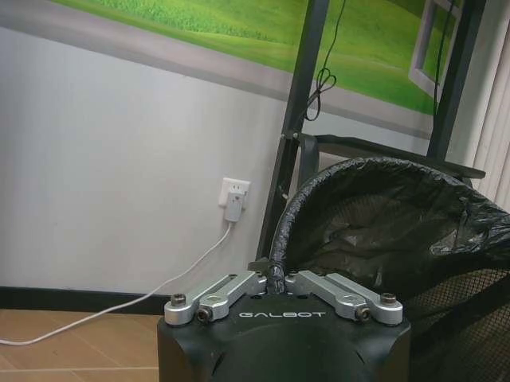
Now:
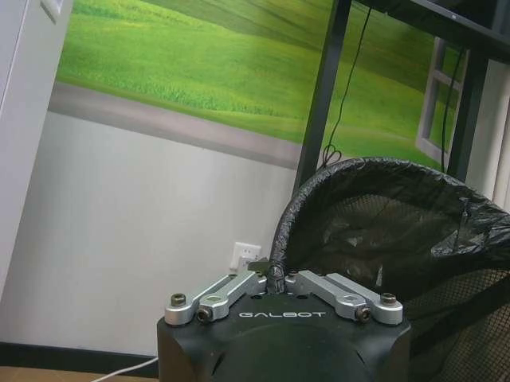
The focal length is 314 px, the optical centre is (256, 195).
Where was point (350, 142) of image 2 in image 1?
[343, 72]
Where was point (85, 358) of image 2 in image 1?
[73, 298]
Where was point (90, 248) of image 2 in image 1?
[67, 186]
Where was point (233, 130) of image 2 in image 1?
[217, 55]
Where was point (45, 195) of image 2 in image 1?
[9, 127]
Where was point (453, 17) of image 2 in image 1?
out of view
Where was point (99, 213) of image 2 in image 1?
[73, 148]
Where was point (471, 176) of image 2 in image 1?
[462, 109]
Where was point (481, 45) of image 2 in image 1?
out of view
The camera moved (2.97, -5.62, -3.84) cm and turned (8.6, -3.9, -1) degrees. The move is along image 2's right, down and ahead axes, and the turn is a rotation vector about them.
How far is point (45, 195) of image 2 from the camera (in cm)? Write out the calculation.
In image 1: (9, 127)
Lens distortion: small
Corrected for the turn = (9, 127) rotated by (-8.6, 3.9, 1) degrees = (47, 173)
Disparity in y = 173 - 195 = -22 px
Pixels from centre = 173 - 195 = -22 px
Depth = (focal length * move down - pixels from centre * move ahead) / disparity = (314 * (-5.62) - (-22) * (-3.84)) / (-22) = (-1764.68 - 84.48) / (-22) = -1849.16 / (-22) = 84.1 cm
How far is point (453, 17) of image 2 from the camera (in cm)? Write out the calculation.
In image 1: out of view, so can't triangulate
Estimated depth: about 82.6 cm
